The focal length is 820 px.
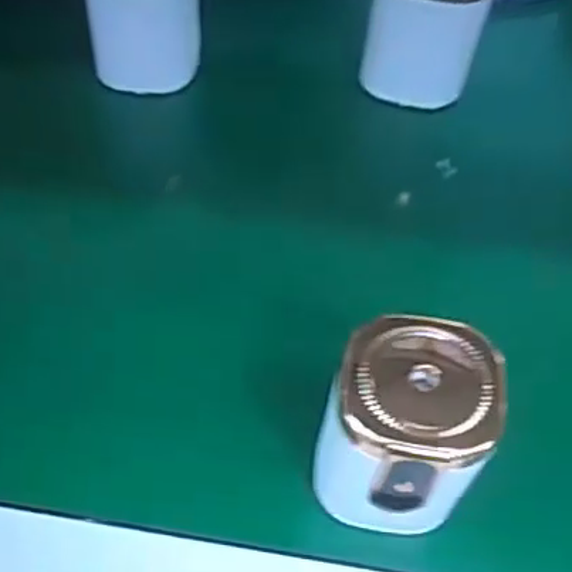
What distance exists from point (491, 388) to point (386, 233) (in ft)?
0.887

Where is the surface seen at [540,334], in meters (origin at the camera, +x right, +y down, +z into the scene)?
(0.154, 0.033, 0.533)

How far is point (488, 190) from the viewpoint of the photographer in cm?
53.7

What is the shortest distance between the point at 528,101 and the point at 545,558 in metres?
0.277

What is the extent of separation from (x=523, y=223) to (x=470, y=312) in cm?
6.1

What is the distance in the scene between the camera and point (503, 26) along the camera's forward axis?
53.5cm

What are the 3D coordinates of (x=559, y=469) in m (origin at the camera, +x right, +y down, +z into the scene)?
(0.166, 0.115, 0.520)

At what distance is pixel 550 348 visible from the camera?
53.0 cm

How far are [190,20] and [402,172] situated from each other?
6.33 inches

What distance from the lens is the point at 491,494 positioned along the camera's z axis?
1.727 ft

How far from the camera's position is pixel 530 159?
1.744ft

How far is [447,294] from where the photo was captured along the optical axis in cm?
54.3

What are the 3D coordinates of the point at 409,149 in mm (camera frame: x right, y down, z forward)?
(73, -81, 537)

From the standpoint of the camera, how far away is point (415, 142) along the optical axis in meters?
0.536

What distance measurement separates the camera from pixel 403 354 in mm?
285

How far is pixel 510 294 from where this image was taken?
1.762 feet
